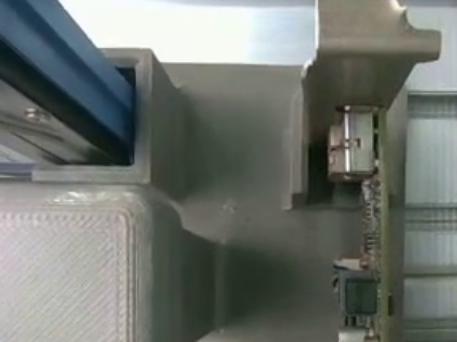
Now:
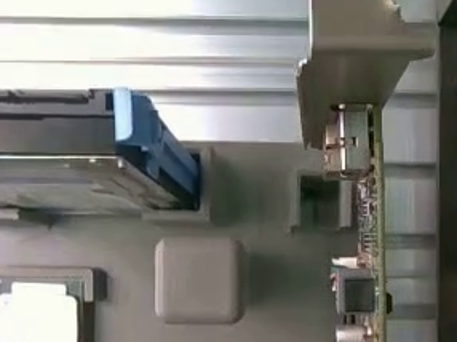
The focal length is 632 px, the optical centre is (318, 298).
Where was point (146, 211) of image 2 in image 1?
[40, 167]
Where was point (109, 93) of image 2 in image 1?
out of view
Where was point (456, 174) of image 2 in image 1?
out of view
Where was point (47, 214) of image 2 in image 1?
out of view
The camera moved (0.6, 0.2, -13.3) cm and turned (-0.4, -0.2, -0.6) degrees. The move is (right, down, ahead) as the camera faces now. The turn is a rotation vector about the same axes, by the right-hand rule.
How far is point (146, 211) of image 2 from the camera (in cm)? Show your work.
Match in image 1: (40, 167)
Lens distortion: small
Corrected for the turn = (40, 167) rotated by (0.4, 0.2, 0.6) degrees = (44, 160)
Shift in x = 44 − 146 = -102 px
Pixels from centre = 44 − 318 = -274 px
Depth = (focal length × move right − pixels from centre × move ahead) / shift = (632 × 0.6 − (-274) × (-13.3)) / (-102) = (379.2 − 3644.2) / (-102) = -3265 / (-102) = 32.0 cm
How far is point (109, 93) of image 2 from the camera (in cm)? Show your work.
Match in image 1: out of view, so can't triangulate
Depth by eye ≈ 19.7 cm
